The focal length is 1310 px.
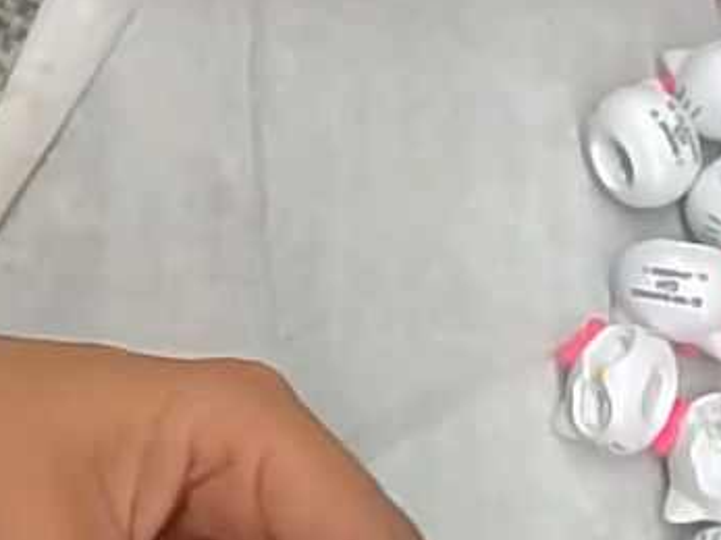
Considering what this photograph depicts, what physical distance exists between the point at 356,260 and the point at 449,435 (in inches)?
1.60

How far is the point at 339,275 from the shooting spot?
0.273 m

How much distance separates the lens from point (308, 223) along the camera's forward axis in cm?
27.6

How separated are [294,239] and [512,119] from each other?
55mm

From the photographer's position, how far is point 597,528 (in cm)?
26.6

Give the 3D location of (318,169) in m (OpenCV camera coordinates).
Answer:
(-0.009, -0.022, 0.279)

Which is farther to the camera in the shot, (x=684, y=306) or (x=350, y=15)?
(x=350, y=15)

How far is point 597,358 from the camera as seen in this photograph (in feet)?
0.852

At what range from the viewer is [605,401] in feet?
0.840

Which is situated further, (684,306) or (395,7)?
(395,7)

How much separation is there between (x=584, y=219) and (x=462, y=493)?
0.215 ft

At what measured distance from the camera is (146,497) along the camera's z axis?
0.194 m

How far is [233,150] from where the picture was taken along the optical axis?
0.908ft

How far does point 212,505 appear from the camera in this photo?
198mm

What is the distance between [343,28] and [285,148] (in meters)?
0.031

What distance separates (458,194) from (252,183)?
0.145 ft

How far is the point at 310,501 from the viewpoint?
0.186 meters

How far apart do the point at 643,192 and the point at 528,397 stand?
0.049m

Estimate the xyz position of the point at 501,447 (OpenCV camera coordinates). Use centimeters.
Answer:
(2.8, 3.6, 26.9)

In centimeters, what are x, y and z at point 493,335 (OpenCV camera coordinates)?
(2.7, 1.4, 27.4)
